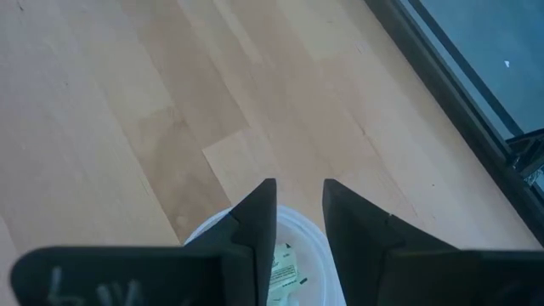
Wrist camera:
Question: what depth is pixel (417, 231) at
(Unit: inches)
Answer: around 2.6 in

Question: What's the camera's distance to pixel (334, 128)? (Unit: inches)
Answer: around 10.1 in

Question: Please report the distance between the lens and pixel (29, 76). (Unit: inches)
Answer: around 8.6 in

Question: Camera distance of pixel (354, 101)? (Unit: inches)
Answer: around 10.6 in

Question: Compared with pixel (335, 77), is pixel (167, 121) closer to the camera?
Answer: yes

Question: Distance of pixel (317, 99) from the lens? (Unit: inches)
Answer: around 10.3 in

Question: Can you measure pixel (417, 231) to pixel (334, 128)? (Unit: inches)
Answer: around 7.7 in

